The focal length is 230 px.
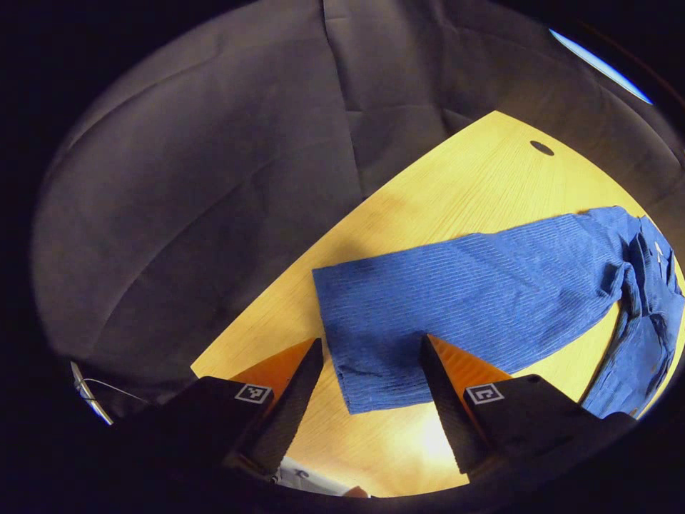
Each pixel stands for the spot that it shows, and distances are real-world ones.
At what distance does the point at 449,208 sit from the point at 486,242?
0.057 metres

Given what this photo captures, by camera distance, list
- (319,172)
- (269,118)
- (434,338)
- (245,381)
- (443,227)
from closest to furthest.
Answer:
(245,381)
(434,338)
(443,227)
(269,118)
(319,172)

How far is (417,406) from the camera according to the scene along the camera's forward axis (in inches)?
4.96

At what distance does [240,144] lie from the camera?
32.5 cm

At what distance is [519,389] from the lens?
0.057 m

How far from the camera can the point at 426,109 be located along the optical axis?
40.1 centimetres

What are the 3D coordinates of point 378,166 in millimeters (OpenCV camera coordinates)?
(86, -262, 535)

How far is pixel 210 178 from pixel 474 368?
0.451 meters

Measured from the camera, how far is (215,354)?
0.180m

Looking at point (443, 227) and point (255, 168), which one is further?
point (255, 168)

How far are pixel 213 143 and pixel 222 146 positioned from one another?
0.75 inches

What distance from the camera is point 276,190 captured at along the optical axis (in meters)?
0.437

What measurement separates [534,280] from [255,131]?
466 mm

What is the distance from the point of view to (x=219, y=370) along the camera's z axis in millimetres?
172

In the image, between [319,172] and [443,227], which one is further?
[319,172]

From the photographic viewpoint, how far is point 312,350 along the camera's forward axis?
0.131 metres

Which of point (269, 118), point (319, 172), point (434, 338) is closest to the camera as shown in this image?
point (434, 338)

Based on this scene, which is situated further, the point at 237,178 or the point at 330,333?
the point at 237,178

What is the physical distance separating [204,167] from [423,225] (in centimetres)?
36.7

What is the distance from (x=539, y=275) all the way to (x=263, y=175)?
18.17 inches

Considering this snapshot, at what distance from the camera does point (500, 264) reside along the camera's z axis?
0.565 feet

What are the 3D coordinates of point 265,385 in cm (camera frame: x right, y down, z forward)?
(-3.9, 6.7, 8.8)

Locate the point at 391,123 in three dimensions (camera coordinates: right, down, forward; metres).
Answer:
(0.100, -0.352, 0.433)
